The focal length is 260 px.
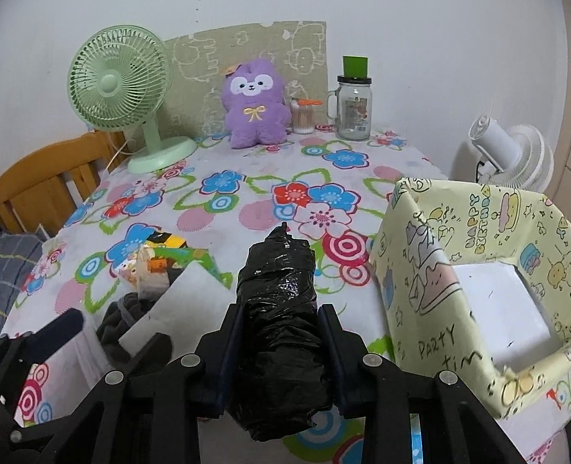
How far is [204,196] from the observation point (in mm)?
366

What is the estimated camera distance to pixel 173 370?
68 mm

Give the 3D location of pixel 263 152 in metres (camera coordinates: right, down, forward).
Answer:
(-0.043, -0.154, 0.482)

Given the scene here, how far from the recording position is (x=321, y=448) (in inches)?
4.64

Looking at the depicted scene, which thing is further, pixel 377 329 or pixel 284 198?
pixel 284 198

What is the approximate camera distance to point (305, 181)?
37.7 cm

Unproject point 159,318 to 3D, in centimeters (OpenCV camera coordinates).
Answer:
(-8.2, 5.5, 14.6)

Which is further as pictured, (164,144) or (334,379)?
(164,144)

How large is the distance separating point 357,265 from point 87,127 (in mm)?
789

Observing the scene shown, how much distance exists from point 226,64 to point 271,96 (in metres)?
0.170

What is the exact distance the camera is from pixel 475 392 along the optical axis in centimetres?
6.2

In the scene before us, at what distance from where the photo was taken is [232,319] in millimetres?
101

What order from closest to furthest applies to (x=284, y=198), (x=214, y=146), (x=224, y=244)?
1. (x=224, y=244)
2. (x=284, y=198)
3. (x=214, y=146)

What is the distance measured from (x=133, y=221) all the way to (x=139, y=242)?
0.061 m

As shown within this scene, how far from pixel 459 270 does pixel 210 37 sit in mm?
660

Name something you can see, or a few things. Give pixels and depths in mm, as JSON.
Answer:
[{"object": "yellow party box", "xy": [429, 278], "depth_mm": 115}, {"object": "tabletop", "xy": [241, 195], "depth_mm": 358}]

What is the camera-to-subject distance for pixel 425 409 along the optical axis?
0.192ft

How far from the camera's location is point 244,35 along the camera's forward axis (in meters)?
0.471
